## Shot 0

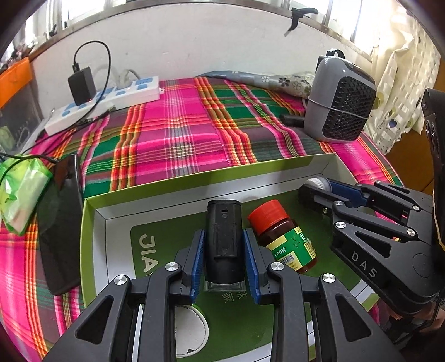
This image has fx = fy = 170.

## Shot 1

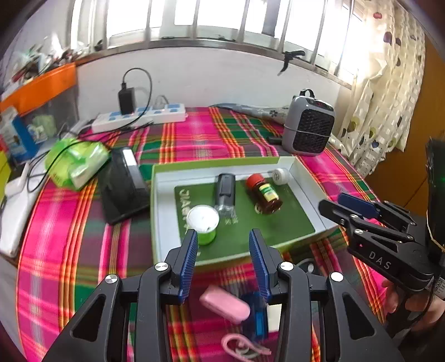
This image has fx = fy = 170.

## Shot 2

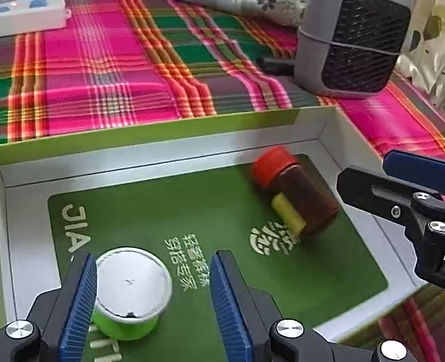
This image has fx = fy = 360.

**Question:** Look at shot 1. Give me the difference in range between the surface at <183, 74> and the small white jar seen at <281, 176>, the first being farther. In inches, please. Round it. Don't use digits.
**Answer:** six inches

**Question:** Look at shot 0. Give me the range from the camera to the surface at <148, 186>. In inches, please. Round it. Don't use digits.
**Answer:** five inches

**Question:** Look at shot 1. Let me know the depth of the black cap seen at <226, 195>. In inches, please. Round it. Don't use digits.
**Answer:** nine inches

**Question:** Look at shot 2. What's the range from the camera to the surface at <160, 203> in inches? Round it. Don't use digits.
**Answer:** eight inches

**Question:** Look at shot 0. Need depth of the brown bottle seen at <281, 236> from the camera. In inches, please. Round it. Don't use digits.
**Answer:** four inches

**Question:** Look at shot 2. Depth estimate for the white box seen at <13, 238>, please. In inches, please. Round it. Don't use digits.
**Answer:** seven inches

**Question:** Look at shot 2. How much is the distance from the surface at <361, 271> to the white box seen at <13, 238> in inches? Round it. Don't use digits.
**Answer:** eight inches

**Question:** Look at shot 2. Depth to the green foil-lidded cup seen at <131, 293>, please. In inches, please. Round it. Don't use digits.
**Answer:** five inches

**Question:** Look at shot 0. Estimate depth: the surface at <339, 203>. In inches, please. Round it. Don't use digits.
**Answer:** four inches

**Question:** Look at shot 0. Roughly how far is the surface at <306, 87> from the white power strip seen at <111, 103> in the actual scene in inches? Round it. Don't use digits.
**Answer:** fifteen inches

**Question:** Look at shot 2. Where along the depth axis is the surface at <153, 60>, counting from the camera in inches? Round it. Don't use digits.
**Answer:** twelve inches

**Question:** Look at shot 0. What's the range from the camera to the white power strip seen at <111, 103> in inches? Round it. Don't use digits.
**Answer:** nine inches

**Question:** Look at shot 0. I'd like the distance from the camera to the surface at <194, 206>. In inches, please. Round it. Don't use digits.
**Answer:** six inches

